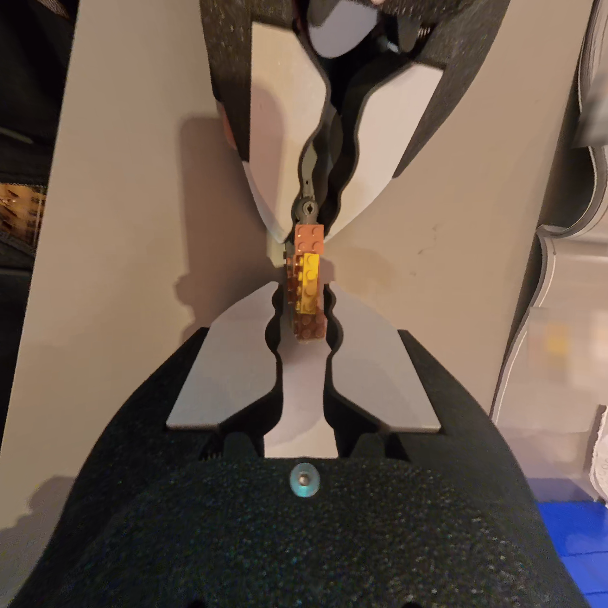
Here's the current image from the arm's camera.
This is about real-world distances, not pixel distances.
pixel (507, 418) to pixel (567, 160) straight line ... 221 mm
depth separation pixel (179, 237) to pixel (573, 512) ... 118 mm
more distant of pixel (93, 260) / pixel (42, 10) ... Pixel (42, 10)
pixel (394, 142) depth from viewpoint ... 109 mm
